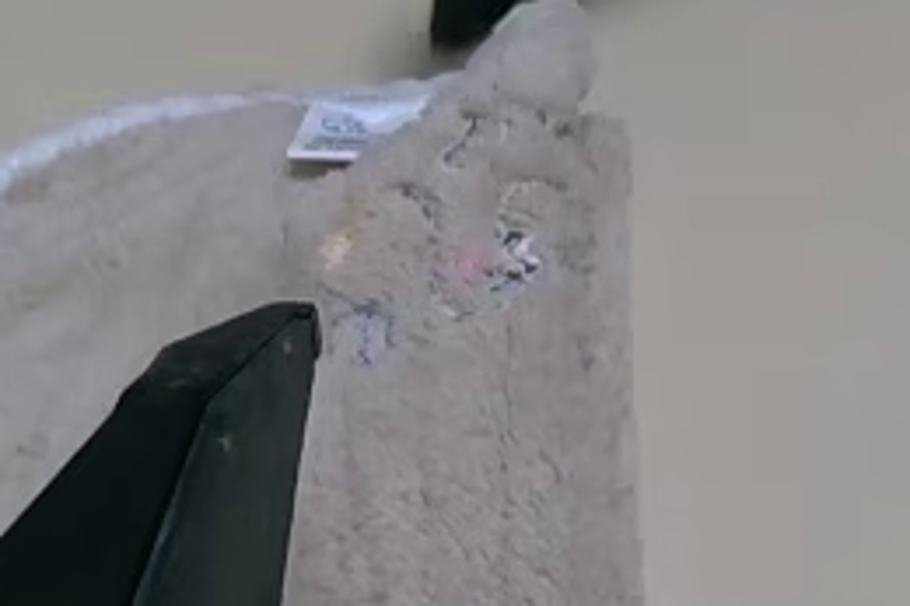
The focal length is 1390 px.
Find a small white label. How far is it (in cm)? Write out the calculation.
Location: (341, 127)
Opposite edges: (299, 136), (414, 118)
Size in the image = √((414 − 299)² + (136 − 118)²) = 116 px
Real size ≈ 2.4 cm
Distance from the camera = focal length × real size ÷ size in the image = 1390 × 2.4 ÷ 116 = 28.8 cm
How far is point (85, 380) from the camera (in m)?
0.247
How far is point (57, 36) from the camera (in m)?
0.367
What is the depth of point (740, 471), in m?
0.232
